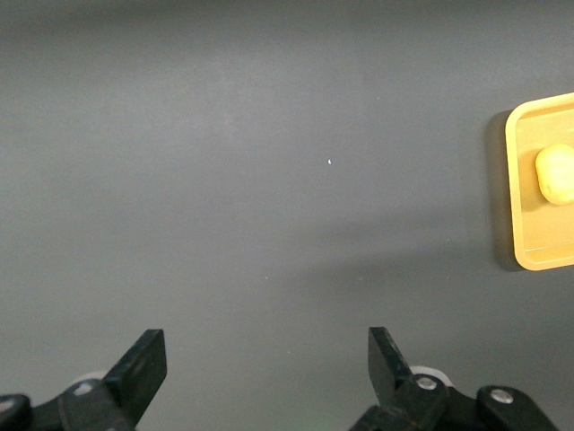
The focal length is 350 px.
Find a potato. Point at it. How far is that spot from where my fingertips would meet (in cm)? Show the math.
Where the fingertips would meet: pixel (267, 350), depth ~ 16.4 cm
Potato: pixel (556, 175), depth ~ 51.4 cm
Forward = object depth - fingertip depth = 51.4 - 16.4 = 35.0 cm
Right of the fingertips ~ 40.8 cm
Down from the fingertips ~ -12.8 cm
Distance = sqrt(forward**2 + right**2 + down**2) = sqrt(35.0**2 + 40.8**2 + (-12.8)**2) = 55.3 cm
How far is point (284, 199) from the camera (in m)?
0.57
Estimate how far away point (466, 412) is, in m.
0.10
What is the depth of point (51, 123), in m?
0.56
